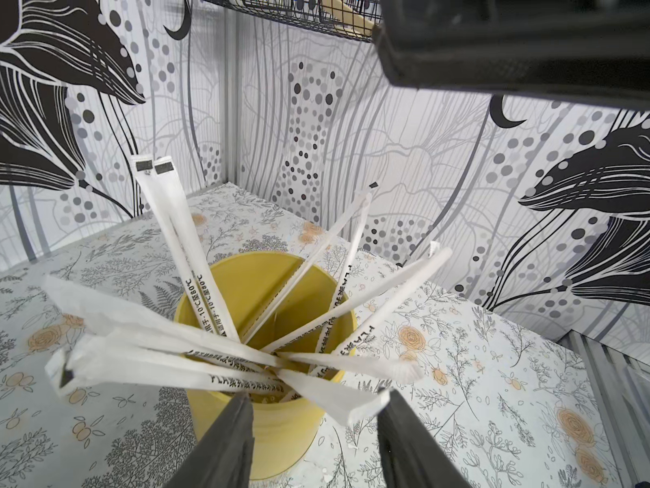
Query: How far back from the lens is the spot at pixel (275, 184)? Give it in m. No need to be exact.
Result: 0.62 m
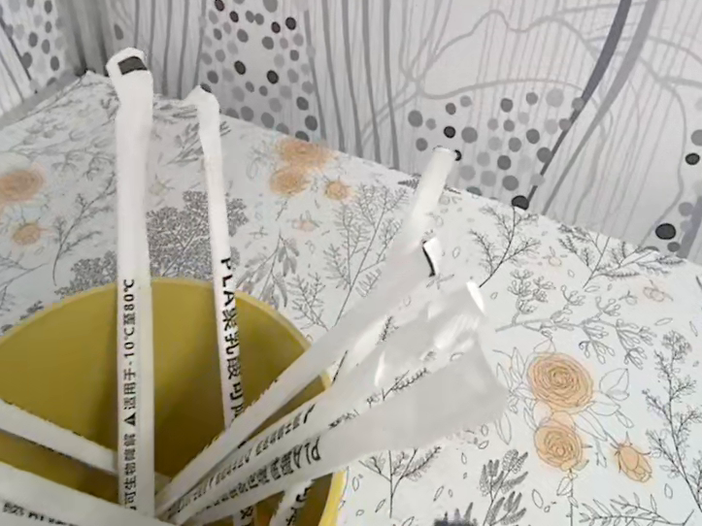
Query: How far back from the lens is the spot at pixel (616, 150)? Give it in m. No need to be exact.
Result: 0.51 m
